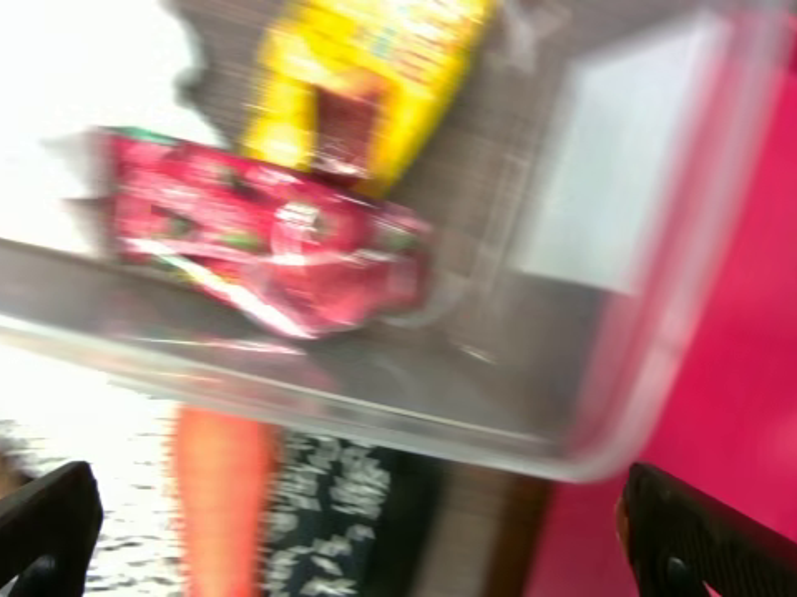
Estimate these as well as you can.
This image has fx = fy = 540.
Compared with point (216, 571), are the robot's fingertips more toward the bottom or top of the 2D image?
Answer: top
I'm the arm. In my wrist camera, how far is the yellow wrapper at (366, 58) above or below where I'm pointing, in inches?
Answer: 2.6 inches up
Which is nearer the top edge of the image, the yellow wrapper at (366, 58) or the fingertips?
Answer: the yellow wrapper at (366, 58)
